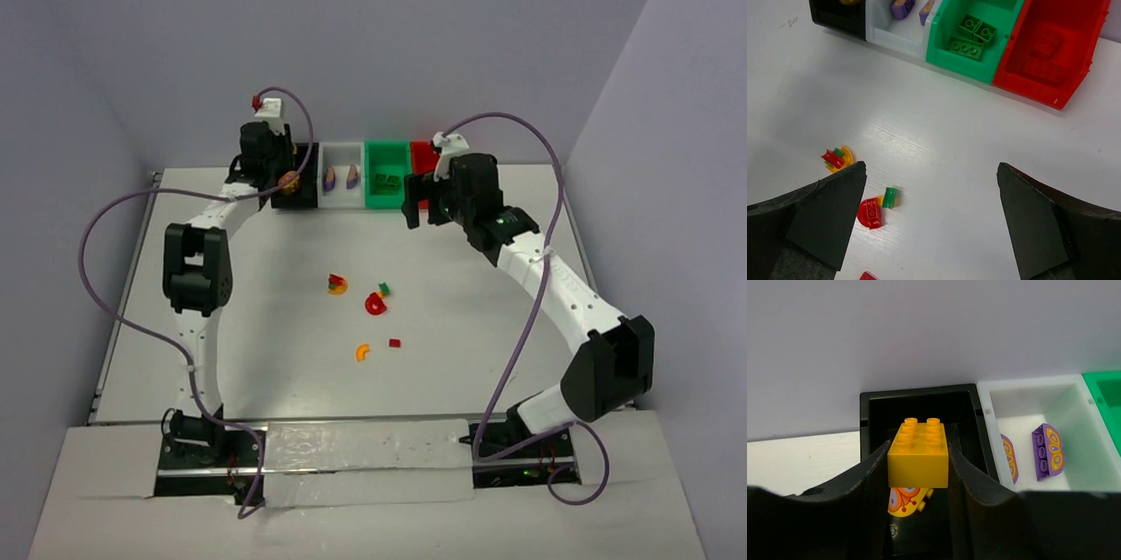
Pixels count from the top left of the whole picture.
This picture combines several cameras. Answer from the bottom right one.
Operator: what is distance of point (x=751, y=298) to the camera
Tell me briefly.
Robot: About 140 millimeters.
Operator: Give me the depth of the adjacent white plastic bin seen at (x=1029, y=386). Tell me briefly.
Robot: The depth is 265 millimeters.
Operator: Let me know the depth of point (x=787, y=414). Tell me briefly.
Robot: Its depth is about 259 millimeters.
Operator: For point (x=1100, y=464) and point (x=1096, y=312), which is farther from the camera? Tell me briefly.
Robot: My answer is point (x=1100, y=464).
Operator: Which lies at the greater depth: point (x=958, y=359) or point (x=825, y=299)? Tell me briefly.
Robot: Probably point (x=958, y=359).
